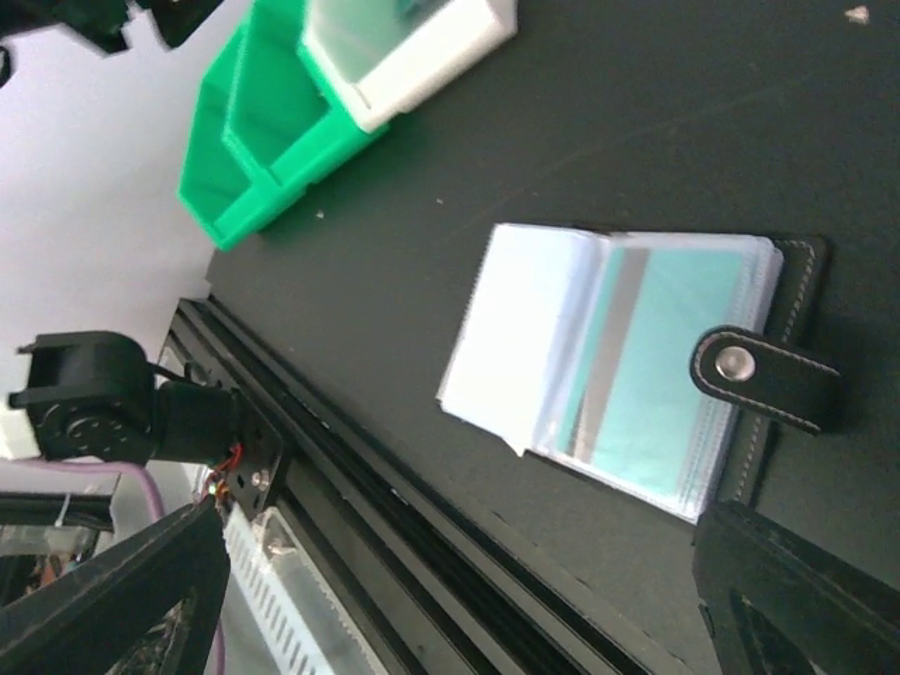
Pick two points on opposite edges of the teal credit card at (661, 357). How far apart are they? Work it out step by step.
Real span ≈ 8.8 cm
Edge pixels: (625, 488), (693, 248)
Span in the image = sqrt((693 - 625)^2 + (488 - 248)^2) = 249 px
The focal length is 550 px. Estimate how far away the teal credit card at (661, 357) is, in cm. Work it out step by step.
Distance from the camera = focal length * real span / span in the image = 550 * 8.8 / 249 = 19.4 cm
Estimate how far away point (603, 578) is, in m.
0.203
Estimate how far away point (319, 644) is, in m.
0.315
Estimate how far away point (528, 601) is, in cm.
22.8
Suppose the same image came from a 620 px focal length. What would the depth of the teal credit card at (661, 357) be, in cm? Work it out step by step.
Distance from the camera = focal length * real span / span in the image = 620 * 8.8 / 249 = 21.9 cm
